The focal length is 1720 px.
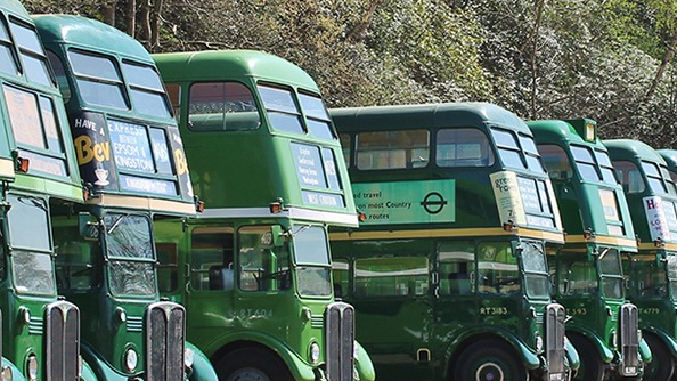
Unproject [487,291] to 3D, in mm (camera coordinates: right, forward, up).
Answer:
(1895, 21925, -1285)

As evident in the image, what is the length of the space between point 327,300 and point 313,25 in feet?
40.1

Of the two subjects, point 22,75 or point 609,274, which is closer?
point 22,75

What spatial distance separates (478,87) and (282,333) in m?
19.8

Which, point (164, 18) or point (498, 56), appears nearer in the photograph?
point (164, 18)

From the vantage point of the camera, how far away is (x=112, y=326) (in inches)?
583

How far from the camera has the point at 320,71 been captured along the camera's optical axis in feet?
97.4

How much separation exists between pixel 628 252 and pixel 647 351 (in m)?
1.62

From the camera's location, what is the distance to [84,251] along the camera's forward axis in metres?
15.0

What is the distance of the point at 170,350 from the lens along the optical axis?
15.4 meters

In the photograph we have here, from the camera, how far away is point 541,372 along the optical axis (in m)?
22.0

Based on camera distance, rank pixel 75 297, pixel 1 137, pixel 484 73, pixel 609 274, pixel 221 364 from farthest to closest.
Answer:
pixel 484 73 > pixel 609 274 > pixel 221 364 > pixel 75 297 > pixel 1 137

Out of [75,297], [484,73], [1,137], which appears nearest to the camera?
[1,137]

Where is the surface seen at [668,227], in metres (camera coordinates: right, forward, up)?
(5.28, 27.52, -0.59)

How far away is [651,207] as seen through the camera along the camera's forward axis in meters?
27.2

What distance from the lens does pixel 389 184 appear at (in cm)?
2203

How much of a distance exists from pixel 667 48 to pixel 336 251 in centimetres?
2657

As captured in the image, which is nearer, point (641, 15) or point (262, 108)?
point (262, 108)

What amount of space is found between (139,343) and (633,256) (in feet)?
44.8

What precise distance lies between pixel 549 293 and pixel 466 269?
4.35 ft

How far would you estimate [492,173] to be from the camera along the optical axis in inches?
854

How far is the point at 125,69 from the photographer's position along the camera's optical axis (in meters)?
15.7

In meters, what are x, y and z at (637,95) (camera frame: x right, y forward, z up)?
(7.62, 43.90, 2.42)
